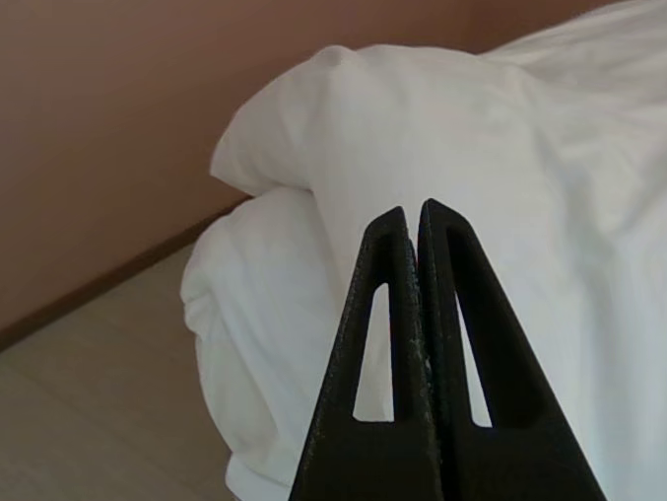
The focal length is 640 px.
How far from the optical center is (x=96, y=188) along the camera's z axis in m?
1.450

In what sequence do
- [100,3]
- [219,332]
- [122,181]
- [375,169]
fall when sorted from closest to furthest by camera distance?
[375,169], [219,332], [100,3], [122,181]

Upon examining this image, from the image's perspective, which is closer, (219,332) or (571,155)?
(571,155)

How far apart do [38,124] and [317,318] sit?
0.984m

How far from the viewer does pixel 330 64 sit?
607mm

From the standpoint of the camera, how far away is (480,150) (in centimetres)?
48.7

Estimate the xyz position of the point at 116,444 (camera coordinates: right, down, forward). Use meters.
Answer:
(-0.367, 0.332, 1.112)

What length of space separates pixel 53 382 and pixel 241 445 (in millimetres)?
719

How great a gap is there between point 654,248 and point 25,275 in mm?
1301

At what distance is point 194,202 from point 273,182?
102.9cm

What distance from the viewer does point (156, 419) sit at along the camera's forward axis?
1.151 m

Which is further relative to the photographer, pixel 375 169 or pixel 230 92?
pixel 230 92

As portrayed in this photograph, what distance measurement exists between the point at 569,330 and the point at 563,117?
23.8cm

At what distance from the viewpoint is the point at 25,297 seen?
4.623ft

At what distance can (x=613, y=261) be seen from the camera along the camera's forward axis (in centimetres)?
40.9

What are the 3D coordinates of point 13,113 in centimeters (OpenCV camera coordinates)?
(-60.5, -25.9, 124.7)

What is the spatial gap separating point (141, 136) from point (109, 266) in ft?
1.023

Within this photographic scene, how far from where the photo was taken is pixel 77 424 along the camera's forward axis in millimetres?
1152

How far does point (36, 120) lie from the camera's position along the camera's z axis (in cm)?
129.0

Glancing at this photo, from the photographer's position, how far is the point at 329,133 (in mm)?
532

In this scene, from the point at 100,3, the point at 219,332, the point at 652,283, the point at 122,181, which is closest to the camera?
the point at 652,283

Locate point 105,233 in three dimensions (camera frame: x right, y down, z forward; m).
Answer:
(-0.522, -0.039, 1.513)

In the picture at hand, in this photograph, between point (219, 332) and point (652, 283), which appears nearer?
point (652, 283)
